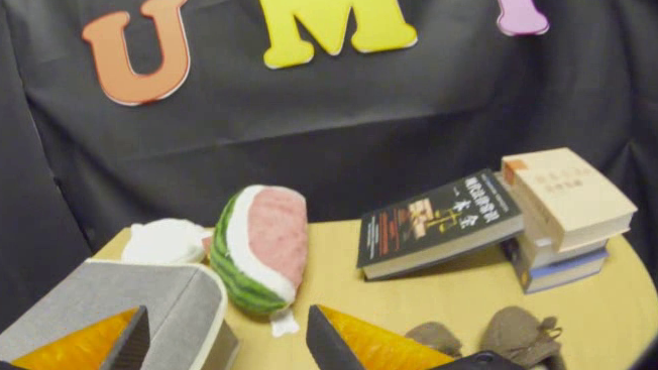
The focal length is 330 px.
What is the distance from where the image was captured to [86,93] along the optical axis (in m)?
0.67

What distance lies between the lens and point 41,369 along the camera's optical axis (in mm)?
57

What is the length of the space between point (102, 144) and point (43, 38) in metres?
0.44

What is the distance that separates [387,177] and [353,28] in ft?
1.29

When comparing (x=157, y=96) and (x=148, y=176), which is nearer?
(x=157, y=96)

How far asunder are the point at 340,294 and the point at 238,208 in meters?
0.23

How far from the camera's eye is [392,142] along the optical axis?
73.2 centimetres

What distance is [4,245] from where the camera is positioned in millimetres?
544

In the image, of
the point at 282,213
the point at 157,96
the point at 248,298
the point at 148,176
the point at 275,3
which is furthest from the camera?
the point at 148,176

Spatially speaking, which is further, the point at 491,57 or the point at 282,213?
the point at 491,57

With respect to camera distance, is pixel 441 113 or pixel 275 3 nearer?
pixel 275 3

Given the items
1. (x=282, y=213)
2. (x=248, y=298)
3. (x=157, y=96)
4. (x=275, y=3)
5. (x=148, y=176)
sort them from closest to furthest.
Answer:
(x=248, y=298)
(x=282, y=213)
(x=275, y=3)
(x=157, y=96)
(x=148, y=176)

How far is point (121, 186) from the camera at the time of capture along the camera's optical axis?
0.78 metres

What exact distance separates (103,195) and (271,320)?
702 millimetres

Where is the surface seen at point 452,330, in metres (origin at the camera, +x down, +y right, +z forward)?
(0.225, 0.187, 0.382)

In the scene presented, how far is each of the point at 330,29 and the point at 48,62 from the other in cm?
80.4

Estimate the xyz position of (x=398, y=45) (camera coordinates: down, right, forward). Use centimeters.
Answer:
(-34.0, 17.2, 64.7)

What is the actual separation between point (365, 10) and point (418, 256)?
1.870ft

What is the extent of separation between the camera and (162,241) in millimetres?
512

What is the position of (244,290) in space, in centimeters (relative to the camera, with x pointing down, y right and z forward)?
(16.8, -10.7, 41.2)

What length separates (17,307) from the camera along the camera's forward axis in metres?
0.54

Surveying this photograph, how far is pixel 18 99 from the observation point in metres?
0.61

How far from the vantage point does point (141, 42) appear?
0.63 m
